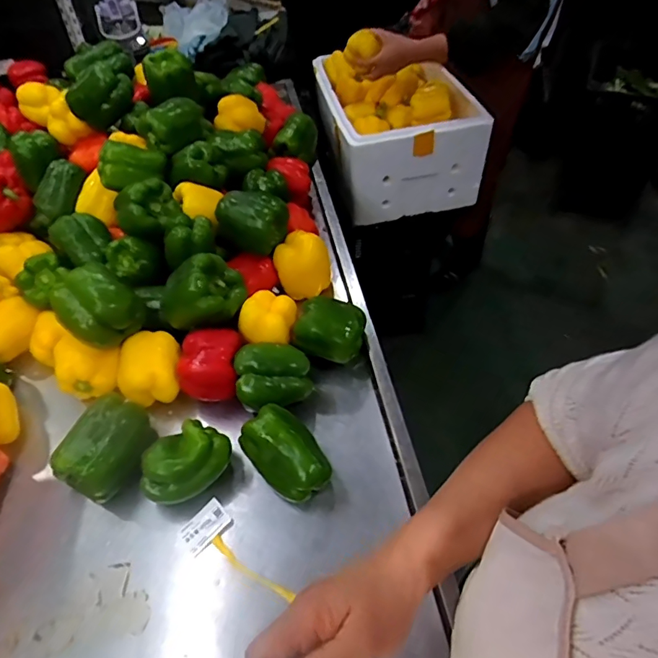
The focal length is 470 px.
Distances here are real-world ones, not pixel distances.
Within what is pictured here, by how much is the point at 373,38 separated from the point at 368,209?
378 mm

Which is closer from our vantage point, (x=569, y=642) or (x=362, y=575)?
(x=569, y=642)

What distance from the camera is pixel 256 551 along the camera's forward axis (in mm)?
556

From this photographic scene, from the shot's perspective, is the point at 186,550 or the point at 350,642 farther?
the point at 186,550

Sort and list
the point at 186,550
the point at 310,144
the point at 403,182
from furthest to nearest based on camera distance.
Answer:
the point at 403,182
the point at 310,144
the point at 186,550

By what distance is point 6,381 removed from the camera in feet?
2.34

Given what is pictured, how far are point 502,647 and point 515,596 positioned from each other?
0.095 feet

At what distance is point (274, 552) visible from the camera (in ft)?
1.81

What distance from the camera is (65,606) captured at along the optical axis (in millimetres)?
536

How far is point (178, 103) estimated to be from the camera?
0.83m

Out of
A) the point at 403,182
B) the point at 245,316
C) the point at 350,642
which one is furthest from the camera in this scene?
the point at 403,182

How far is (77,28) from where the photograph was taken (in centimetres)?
116.3

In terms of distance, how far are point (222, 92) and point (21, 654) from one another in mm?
1025

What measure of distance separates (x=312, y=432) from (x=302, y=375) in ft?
0.26

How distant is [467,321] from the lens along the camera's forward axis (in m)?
1.61

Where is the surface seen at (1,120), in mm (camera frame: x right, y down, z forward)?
(-745, -474, 1062)

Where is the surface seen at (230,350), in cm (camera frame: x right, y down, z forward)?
(-13.8, 3.1, 65.2)

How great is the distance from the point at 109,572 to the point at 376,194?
0.95 metres

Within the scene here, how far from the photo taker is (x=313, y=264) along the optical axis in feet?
2.45

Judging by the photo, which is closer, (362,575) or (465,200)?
(362,575)

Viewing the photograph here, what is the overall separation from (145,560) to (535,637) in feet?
1.54

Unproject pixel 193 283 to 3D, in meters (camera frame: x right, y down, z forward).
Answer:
(-0.184, -0.062, 0.634)

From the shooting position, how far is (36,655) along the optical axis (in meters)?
0.50
